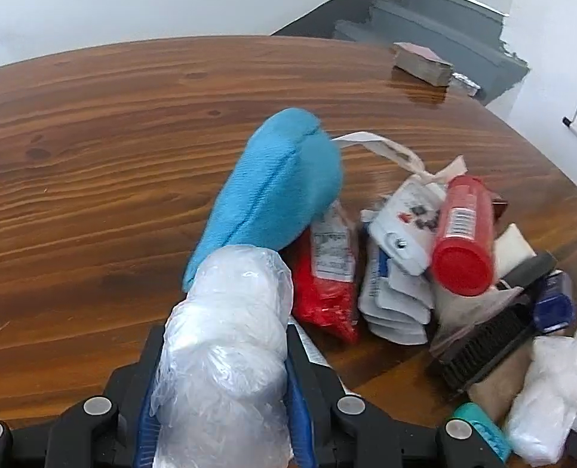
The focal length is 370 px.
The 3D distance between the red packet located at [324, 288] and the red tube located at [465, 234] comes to 7.3 cm.
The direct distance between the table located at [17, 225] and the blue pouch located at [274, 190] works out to 18.2 cm.
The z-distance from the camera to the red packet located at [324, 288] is 17.7 cm.
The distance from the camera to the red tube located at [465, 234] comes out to 15.7 cm.
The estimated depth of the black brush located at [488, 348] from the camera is 17.8 cm.
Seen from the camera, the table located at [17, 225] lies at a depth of 19.6 cm.
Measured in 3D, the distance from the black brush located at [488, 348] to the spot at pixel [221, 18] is 181.2 cm.
